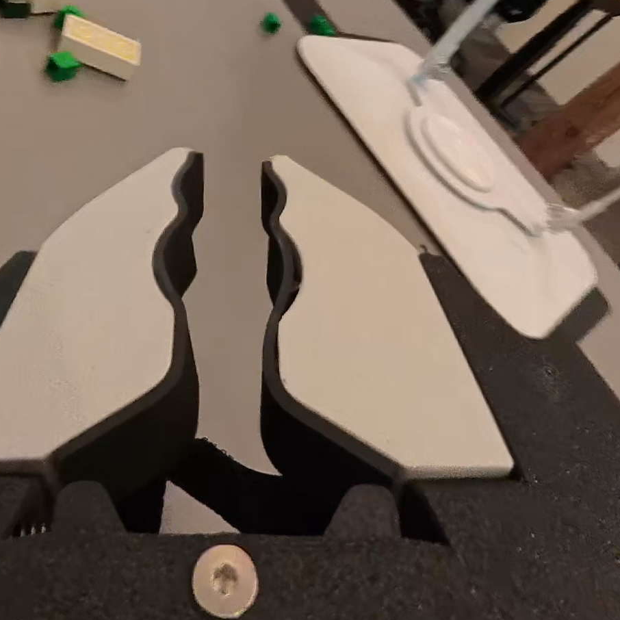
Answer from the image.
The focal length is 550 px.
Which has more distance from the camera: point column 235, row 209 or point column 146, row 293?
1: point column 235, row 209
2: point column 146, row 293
1
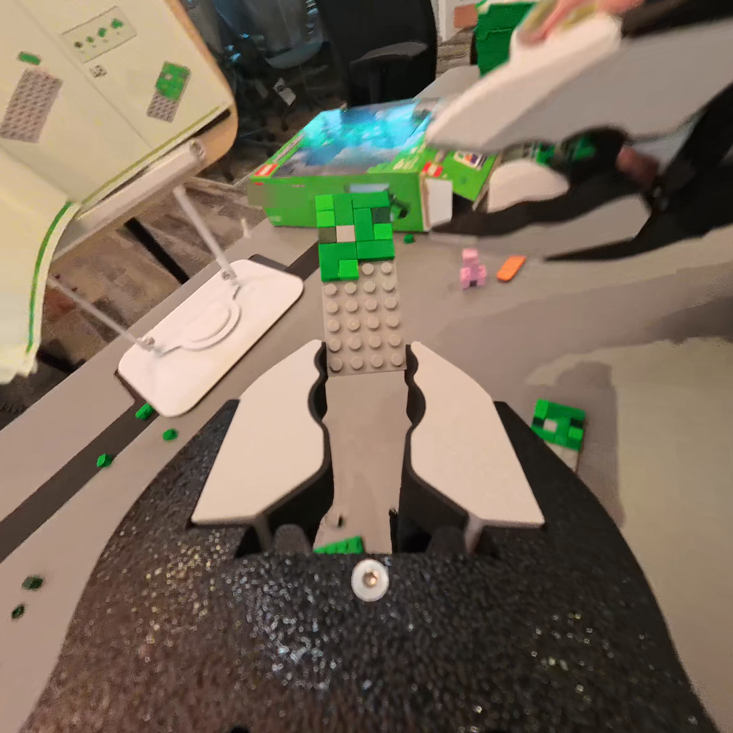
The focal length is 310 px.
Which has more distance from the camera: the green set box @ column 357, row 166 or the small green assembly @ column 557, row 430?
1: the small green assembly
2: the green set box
2
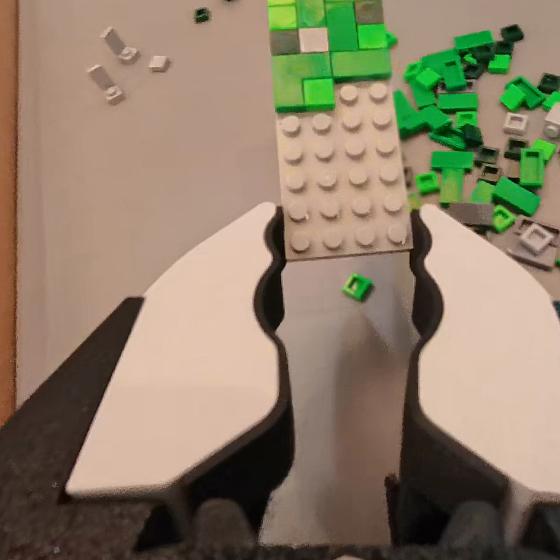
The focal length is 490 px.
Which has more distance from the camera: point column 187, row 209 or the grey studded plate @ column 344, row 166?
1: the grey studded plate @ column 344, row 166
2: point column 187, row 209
2
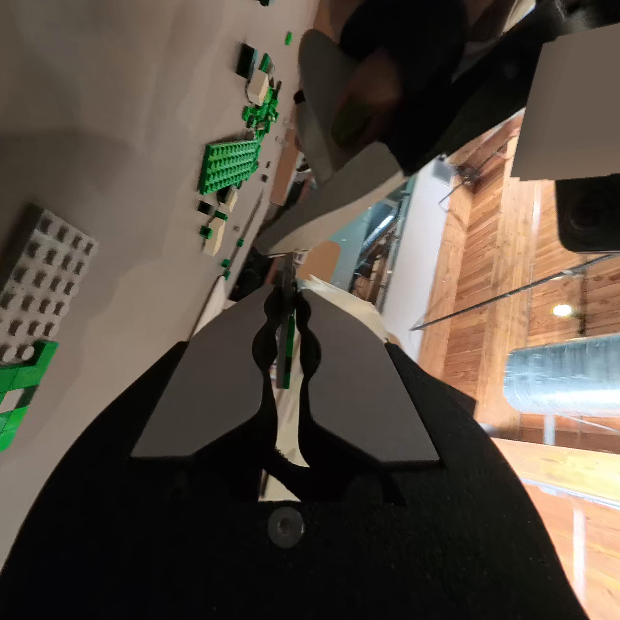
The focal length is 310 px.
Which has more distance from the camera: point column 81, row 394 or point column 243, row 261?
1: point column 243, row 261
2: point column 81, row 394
1
